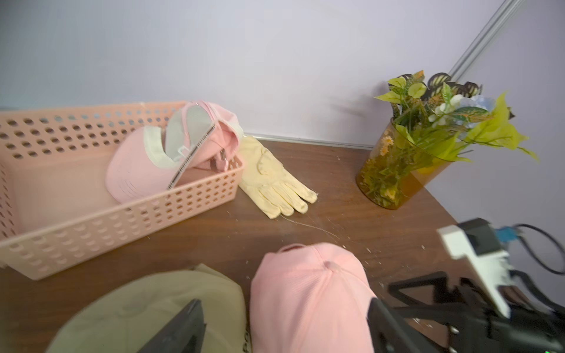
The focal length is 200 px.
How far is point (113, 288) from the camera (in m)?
0.241
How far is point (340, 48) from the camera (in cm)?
47.0
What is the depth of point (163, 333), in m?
0.069
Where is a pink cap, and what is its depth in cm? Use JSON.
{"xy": [312, 294], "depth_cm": 19.0}
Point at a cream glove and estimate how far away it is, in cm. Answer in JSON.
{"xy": [273, 189], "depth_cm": 41.8}
